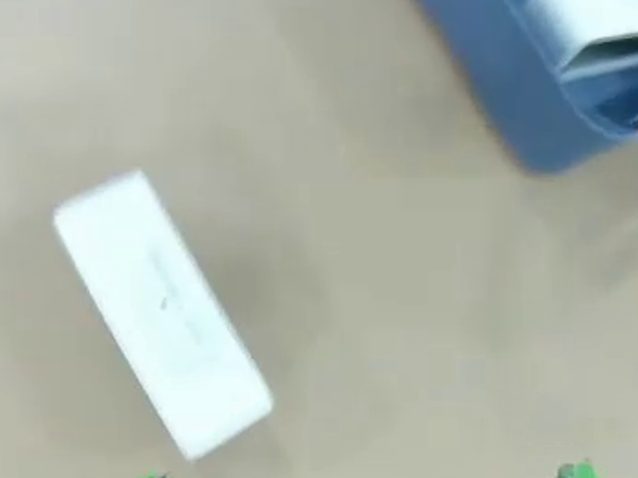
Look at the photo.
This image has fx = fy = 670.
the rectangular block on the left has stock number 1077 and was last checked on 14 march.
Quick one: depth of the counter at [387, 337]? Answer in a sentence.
From the lens, the counter at [387, 337] is about 38.1 cm away.

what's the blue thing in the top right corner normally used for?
holding things

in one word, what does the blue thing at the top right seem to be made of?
plastic

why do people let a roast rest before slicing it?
resting helps the meat hold on to its juices when it's cut.

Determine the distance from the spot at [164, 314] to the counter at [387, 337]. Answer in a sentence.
The direct distance between the spot at [164, 314] and the counter at [387, 337] works out to 14.3 cm.

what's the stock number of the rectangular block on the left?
its stock number is 1077.

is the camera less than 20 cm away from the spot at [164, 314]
No.

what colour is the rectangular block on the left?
the rectangular block is white.

